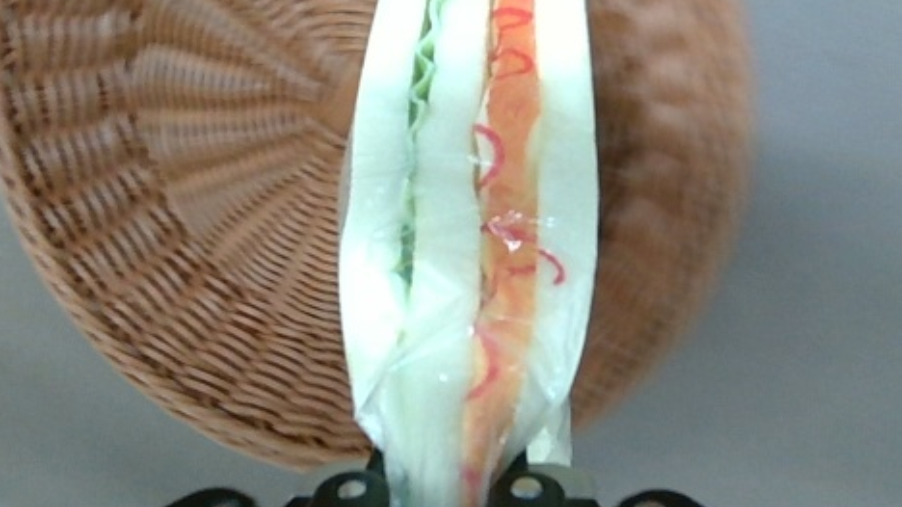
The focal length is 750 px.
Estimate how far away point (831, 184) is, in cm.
29.7
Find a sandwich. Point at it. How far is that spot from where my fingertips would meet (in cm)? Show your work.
Where the fingertips would meet: pixel (462, 428), depth ≈ 16.3 cm
Sandwich: pixel (475, 257), depth ≈ 13.4 cm
Forward = object depth − fingertip depth = 13.4 − 16.3 = -2.9 cm
Right of the fingertips ≈ 0.4 cm
Down from the fingertips ≈ -4.0 cm
Total distance = √(forward² + right² + down²) = √((-2.9)² + 0.4² + (-4.0)²) = 5.0 cm
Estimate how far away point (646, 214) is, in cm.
27.9
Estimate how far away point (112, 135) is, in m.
0.32
